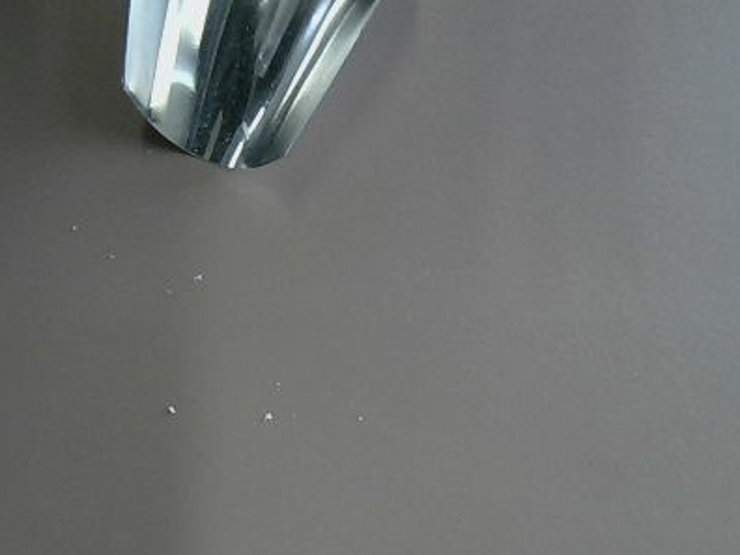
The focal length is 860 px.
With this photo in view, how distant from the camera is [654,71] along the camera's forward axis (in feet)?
1.18

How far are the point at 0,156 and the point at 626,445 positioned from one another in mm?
284

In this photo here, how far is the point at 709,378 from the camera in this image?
1.182 ft

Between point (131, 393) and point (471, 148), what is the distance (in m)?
0.17

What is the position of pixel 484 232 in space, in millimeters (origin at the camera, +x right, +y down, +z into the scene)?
(47, -18, 358)

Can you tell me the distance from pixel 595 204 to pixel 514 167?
0.120 feet

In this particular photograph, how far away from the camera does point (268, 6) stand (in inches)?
13.02

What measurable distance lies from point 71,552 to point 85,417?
0.06 m

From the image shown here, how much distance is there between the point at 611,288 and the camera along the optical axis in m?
0.36

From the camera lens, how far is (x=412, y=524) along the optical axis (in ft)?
1.17

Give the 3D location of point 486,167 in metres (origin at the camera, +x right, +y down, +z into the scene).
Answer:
(0.048, -0.045, 0.358)

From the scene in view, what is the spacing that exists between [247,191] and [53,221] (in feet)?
0.26

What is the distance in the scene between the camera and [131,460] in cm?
35.5

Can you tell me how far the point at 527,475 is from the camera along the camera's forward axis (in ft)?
1.18

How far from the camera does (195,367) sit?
356mm

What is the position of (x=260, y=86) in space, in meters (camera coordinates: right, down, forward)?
(-0.042, -0.073, 0.335)

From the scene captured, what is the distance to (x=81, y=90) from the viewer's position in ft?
1.16

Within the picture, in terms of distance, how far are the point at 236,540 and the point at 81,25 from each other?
0.724ft
